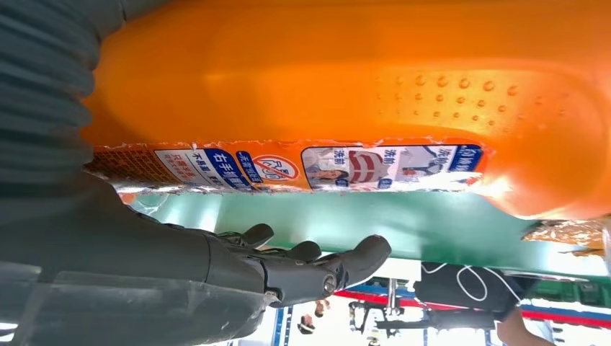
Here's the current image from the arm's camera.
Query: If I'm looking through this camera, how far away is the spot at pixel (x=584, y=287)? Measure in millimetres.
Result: about 1862mm
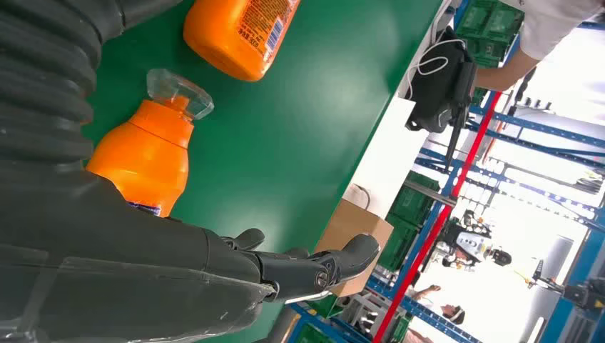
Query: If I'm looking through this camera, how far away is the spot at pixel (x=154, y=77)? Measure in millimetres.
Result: about 262mm
